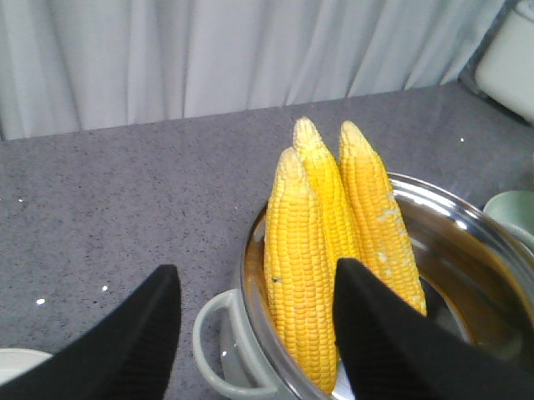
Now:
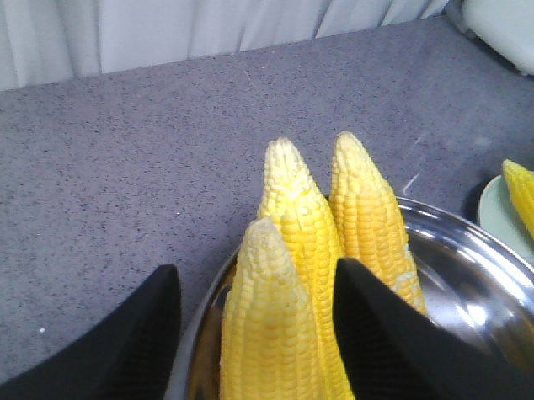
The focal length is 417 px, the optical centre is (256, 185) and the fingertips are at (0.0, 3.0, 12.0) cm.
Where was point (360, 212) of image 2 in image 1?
[357, 167]
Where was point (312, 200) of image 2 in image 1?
[322, 152]
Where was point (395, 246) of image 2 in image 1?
[381, 190]
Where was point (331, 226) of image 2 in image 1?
[335, 170]
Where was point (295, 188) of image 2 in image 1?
[311, 144]
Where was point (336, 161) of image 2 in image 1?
[341, 138]
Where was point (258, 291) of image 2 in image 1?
[286, 185]
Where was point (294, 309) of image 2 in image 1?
[307, 197]
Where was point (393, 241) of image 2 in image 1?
[380, 187]
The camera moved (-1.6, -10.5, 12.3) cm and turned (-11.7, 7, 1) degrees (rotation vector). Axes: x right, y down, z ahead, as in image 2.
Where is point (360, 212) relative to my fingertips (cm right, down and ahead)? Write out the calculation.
In image 1: (357, 167)
Lens distortion: small
Without the rotation = (357, 167) rotated by (11.7, -7, -1) degrees = (305, 80)
Shift in y = 80 − 212 = -132 px
Pixels from centre = 80 − 185 = -105 px
Depth = (focal length × move down − pixels from centre × move ahead) ÷ shift = (417 × (-10.5) − (-105) × 12.3) ÷ (-132) = (-4378.5 − (-1291.5)) ÷ (-132) = -3087 ÷ (-132) = 23.4 cm
Right of the camera = (x − centre x) × depth ÷ focal length = (360 − 256) × 23.4 ÷ 417 = 5.8 cm
Down from the camera = (y − centre y) × depth ÷ focal length = (212 − 185) × 23.4 ÷ 417 = 1.5 cm
From the fingertips = (right, down, depth) − fingertips = (5.8, 1.5, 23.4) − (0.0, 3.0, 12.0) = (5.8, -1.5, 11.4) cm
Between the fingers? no
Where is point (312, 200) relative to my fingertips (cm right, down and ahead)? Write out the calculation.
In image 1: (322, 152)
Lens distortion: small
Without the rotation = (322, 152) rotated by (11.7, -7, -1) degrees = (271, 64)
Shift in y = 64 − 200 = -136 px
Pixels from centre = 64 − 185 = -121 px
Depth = (focal length × move down − pixels from centre × move ahead) ÷ shift = (417 × (-10.5) − (-121) × 12.3) ÷ (-136) = (-4378.5 − (-1488.3)) ÷ (-136) = -2890.2 ÷ (-136) = 21.3 cm
Right of the camera = (x − centre x) × depth ÷ focal length = (312 − 256) × 21.3 ÷ 417 = 2.9 cm
Down from the camera = (y − centre y) × depth ÷ focal length = (200 − 185) × 21.3 ÷ 417 = 0.8 cm
From the fingertips = (right, down, depth) − fingertips = (2.9, 0.8, 21.3) − (0.0, 3.0, 12.0) = (2.9, -2.2, 9.3) cm
Between the fingers? no
